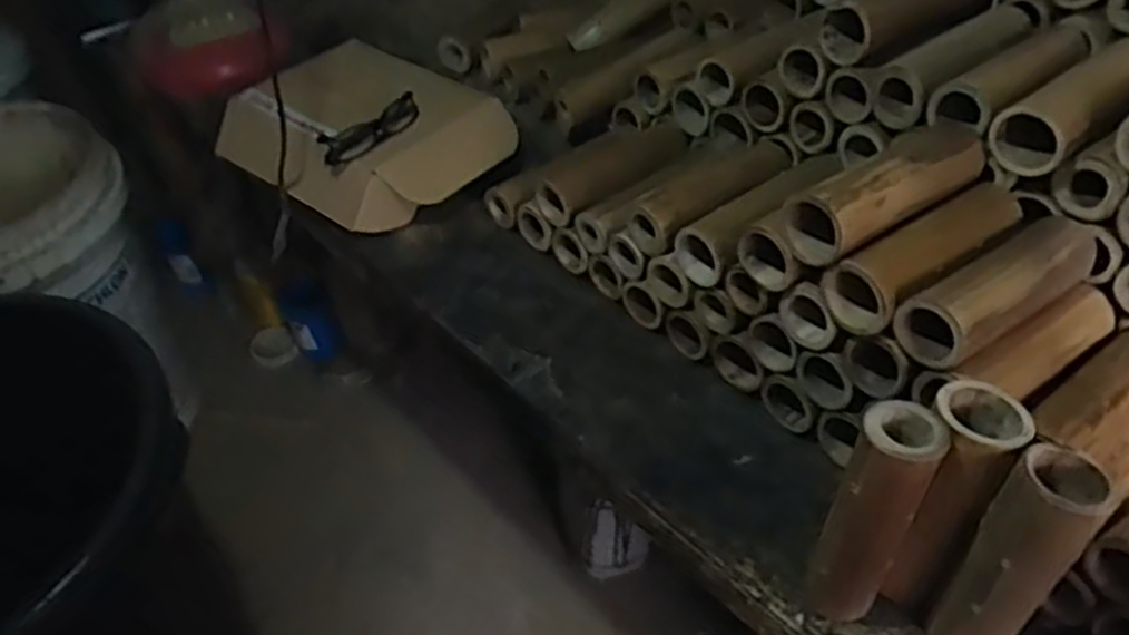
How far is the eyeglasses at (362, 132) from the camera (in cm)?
94.3
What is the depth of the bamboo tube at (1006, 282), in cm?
62.4
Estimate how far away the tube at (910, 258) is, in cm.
65.9
